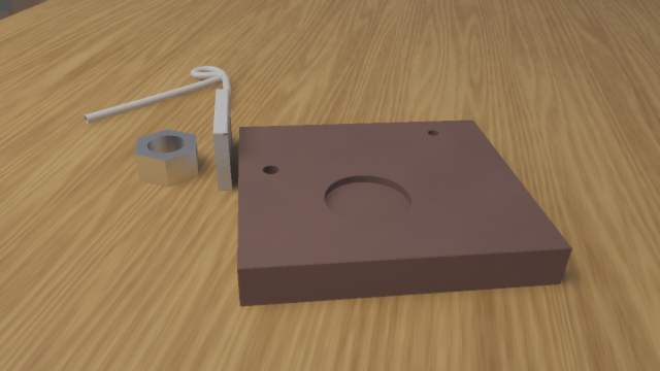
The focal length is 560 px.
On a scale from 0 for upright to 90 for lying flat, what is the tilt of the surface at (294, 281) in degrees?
0°
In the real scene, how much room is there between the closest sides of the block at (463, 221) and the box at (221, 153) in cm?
0.6 cm
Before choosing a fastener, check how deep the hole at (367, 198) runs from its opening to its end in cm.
0.5 cm
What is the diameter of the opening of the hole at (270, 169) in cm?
1.0 cm
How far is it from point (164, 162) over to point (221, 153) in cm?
3.8 cm
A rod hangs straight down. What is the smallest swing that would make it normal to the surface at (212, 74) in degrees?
7°
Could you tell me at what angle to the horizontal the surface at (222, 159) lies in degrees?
90°
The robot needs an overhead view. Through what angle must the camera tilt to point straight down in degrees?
57°
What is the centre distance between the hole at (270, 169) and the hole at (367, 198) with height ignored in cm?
6.4 cm
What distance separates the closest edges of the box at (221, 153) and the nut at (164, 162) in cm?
1.4 cm
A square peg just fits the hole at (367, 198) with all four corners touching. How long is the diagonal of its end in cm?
5.0 cm
